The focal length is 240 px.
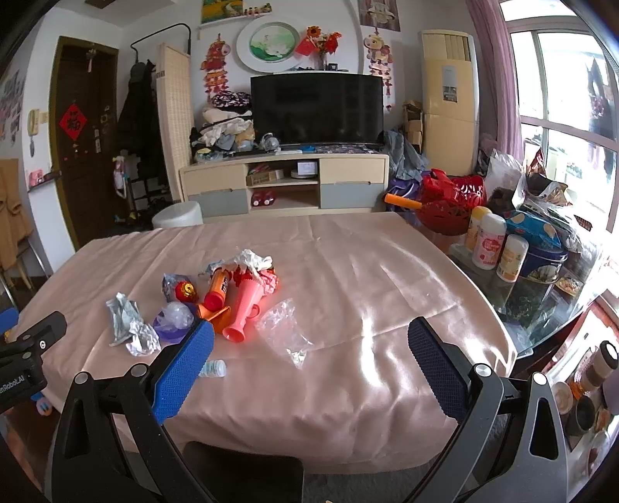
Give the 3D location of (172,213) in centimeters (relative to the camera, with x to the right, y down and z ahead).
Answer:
(-84.5, -25.4, 128.8)

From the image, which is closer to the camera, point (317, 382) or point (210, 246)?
point (317, 382)

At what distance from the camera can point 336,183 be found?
157.6cm

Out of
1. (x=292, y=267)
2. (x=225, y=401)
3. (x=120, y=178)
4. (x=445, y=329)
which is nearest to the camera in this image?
(x=225, y=401)

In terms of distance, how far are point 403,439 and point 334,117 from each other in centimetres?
200.6

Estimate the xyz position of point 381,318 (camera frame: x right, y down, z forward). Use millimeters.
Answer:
(97, 84, 299)

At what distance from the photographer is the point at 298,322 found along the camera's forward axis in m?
0.304

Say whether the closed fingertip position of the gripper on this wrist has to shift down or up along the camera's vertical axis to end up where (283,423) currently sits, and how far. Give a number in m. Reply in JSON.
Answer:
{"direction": "down", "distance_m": 0.125}

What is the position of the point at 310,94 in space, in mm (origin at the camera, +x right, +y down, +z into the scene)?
(9, -1286, 1598)

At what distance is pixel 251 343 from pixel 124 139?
2374mm

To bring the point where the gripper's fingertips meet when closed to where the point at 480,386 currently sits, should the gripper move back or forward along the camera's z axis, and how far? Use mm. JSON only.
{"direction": "back", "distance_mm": 76}

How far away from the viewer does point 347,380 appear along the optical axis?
8.72 inches

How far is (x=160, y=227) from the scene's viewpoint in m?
1.187

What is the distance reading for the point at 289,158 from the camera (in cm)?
150.5

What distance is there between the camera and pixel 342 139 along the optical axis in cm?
178.5

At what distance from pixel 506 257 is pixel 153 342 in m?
0.592

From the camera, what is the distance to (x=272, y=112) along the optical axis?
5.366 feet

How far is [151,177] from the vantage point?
1751 millimetres

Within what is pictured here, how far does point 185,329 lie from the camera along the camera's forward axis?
0.888 feet

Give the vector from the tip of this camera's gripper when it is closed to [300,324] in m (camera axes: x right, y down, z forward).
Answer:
(-0.012, 0.054, 0.170)

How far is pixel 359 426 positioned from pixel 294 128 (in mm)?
1932

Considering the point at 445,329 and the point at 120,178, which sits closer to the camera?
the point at 445,329

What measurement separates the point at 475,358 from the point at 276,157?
5.143 ft

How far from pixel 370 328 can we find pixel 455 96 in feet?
6.445

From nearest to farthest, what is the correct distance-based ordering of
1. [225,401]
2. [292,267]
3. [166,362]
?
[166,362] → [225,401] → [292,267]

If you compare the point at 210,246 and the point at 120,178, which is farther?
the point at 120,178

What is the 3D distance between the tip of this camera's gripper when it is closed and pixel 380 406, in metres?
0.148
